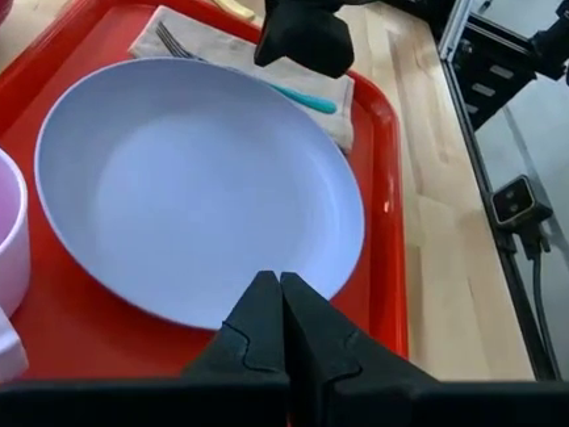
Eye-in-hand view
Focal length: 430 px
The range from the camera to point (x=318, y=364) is 6.6 cm.
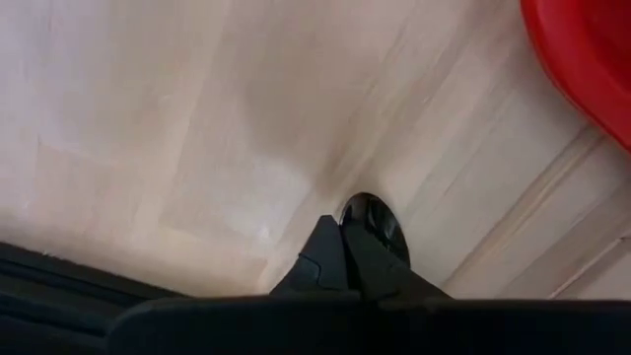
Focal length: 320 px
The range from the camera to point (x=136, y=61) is 9.8 cm.
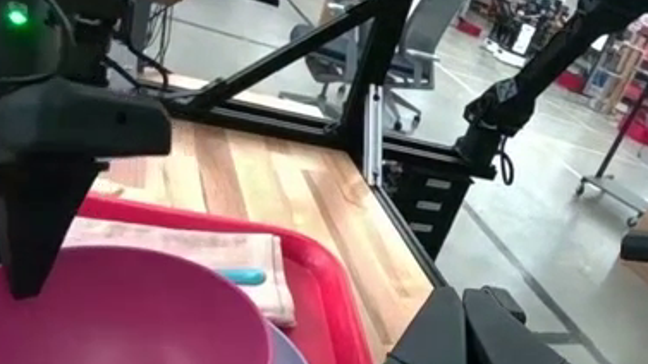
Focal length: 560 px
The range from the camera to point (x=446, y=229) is 95.0 cm.
